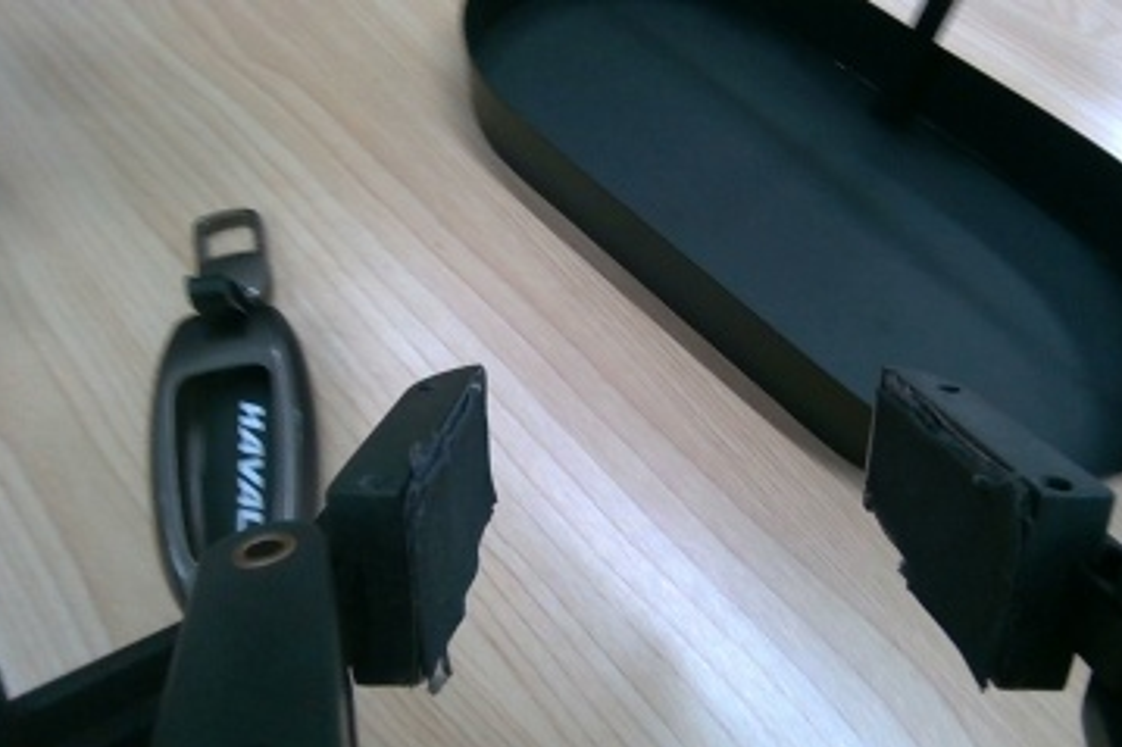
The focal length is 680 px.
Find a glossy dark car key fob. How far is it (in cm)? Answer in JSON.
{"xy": [232, 411], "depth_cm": 18.6}
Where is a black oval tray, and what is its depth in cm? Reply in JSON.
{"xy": [864, 214], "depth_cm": 26.0}
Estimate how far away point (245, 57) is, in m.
0.270
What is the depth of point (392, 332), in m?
0.217
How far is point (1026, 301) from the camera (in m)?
0.246
